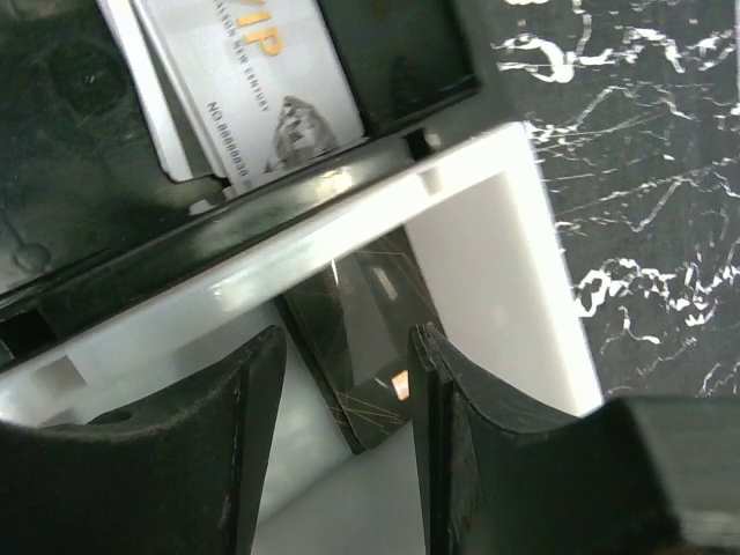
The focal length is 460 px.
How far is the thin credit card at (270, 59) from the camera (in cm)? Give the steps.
True span ≈ 5.7 cm
Endpoints: (181, 100), (327, 33)
Span in pixels = √((327 - 181)² + (100 - 33)²) = 161 px
Distance from the camera = focal length × true span / span in pixels = 460 × 5.7 / 161 = 16.3 cm
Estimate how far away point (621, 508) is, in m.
0.038
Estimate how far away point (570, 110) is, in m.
0.241
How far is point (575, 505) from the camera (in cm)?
4.6
